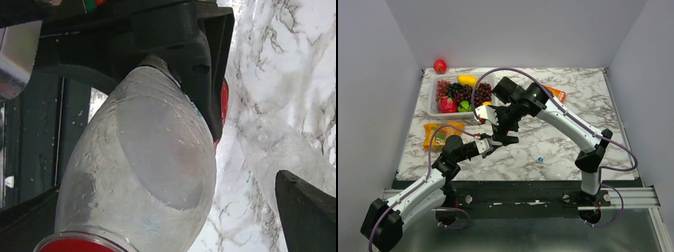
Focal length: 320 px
[INFO] further back: the spot at (200, 250) or the spot at (3, 28): The spot at (200, 250).
[INFO] the spot at (271, 246) range from camera: 43.4 cm.
[INFO] farther item, the spot at (149, 167) vs the spot at (228, 63): The spot at (228, 63).
[INFO] lens-to-spot at (155, 10) distance: 10.4 cm.
[INFO] the spot at (303, 121) observed depth: 39.0 cm.
[INFO] range the spot at (271, 246) to the spot at (149, 167): 39.1 cm.
